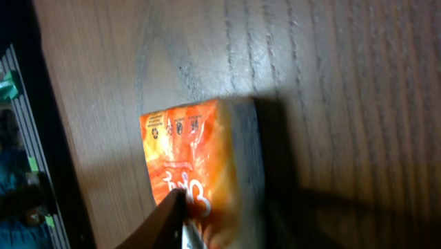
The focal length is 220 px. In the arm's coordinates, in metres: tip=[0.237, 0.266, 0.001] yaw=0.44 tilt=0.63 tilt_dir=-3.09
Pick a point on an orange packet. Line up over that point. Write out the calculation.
Orange packet: pixel (196, 159)
Spot straight below the gripper: (217, 205)
Gap right in the image ≈ 0.003 m
Gap up in the image ≈ 0.026 m
Image right, in the arm's axes = (cos(yaw), sin(yaw)) = (cos(0.44), sin(0.44)) = (0.905, 0.426)
Image up, in the arm's axes = (-sin(yaw), cos(yaw)) = (-0.426, 0.905)
Move = gap right × image right + gap up × image up = 0.003 × (0.905, 0.426) + 0.026 × (-0.426, 0.905) = (-0.008, 0.025) m
Target = tip + move = (0.237, 0.266) + (-0.008, 0.025) = (0.229, 0.291) m
Length of the move = √((-0.008)² + 0.025²) = 0.026 m
Lined up to begin with (within 0.02 m)? 0.026 ≥ 0.02, so no
